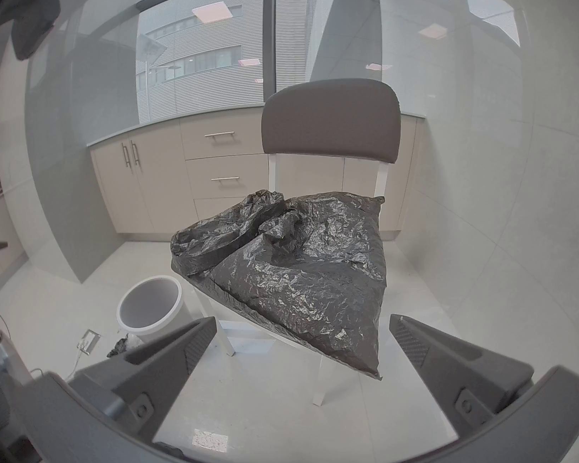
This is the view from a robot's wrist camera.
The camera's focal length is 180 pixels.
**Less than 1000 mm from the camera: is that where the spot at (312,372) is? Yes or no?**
Yes.

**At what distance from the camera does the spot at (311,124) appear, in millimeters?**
Approximately 433 mm.

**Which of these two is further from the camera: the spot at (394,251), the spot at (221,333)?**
The spot at (394,251).

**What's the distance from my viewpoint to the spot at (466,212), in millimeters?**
Approximately 525 mm.

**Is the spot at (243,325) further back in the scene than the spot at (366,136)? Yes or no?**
Yes.

